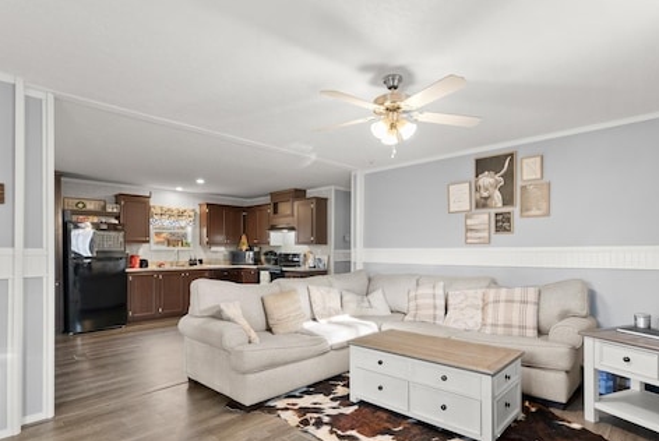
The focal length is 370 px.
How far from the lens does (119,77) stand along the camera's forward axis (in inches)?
103

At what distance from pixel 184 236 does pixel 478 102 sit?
6309 mm

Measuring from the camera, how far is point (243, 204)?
28.2ft

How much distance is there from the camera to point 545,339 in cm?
312

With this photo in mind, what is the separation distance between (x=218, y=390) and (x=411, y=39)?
291 cm

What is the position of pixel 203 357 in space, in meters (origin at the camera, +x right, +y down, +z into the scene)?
(-1.11, 1.22, 3.24)

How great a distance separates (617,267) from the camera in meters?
3.38

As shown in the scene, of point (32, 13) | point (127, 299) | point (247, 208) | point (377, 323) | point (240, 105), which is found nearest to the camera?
point (32, 13)

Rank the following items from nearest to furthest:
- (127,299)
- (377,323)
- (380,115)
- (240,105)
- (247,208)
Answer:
1. (380,115)
2. (240,105)
3. (377,323)
4. (127,299)
5. (247,208)

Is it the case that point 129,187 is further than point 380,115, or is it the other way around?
point 129,187

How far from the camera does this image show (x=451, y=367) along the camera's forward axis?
244 cm

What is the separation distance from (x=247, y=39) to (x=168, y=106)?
134cm

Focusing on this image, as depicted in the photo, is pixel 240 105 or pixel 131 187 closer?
pixel 240 105

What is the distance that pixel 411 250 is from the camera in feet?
16.2

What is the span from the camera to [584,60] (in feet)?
7.73

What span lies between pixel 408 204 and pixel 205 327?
3038 millimetres

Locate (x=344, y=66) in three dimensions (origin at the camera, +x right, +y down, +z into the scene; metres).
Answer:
(0.09, -0.96, 2.41)

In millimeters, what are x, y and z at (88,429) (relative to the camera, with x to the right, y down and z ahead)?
(-1683, 1461, 2537)

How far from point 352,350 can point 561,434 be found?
1545 mm

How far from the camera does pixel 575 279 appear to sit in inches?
138

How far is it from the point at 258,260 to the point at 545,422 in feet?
21.2

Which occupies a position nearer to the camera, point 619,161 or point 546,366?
point 546,366

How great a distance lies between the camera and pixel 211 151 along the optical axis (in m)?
4.53
